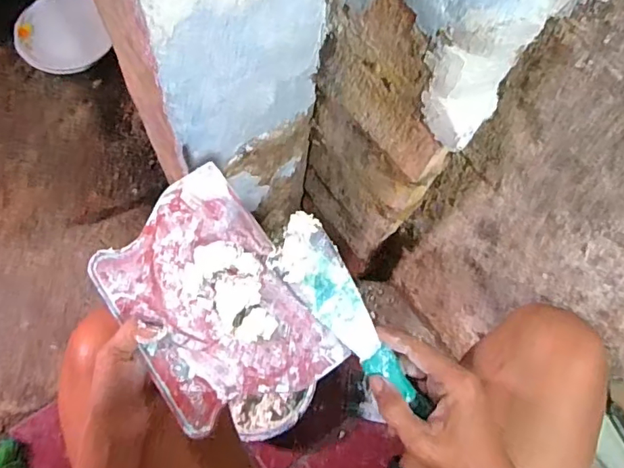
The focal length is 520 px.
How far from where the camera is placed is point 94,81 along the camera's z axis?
1110 mm

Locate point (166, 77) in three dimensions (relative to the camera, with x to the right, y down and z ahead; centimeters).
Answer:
(-12.6, -13.6, 44.4)

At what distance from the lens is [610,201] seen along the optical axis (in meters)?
0.418

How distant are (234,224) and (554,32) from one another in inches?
11.33

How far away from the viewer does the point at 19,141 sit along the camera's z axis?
3.328 feet

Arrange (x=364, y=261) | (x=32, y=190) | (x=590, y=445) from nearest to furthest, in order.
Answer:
1. (x=590, y=445)
2. (x=364, y=261)
3. (x=32, y=190)

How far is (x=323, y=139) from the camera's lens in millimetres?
682

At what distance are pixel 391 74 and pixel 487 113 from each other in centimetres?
9.3

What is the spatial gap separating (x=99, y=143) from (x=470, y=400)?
0.892 m

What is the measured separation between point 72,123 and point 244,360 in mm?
824

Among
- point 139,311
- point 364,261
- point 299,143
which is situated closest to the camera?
point 139,311

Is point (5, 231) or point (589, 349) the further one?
point (5, 231)

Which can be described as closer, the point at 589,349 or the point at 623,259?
the point at 623,259

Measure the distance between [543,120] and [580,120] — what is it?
0.116 feet

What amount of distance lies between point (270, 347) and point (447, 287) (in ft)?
1.312

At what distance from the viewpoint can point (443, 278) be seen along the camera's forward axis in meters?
0.744

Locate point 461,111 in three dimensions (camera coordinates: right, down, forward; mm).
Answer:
(126, -104, 440)

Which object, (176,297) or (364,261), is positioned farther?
(364,261)

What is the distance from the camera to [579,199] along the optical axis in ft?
1.457

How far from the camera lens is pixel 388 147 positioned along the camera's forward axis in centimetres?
55.6

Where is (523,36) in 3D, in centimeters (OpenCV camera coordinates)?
(15.4, -14.4, 38.1)

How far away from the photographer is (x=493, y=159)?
508mm

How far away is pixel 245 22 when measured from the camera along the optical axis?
0.435 metres
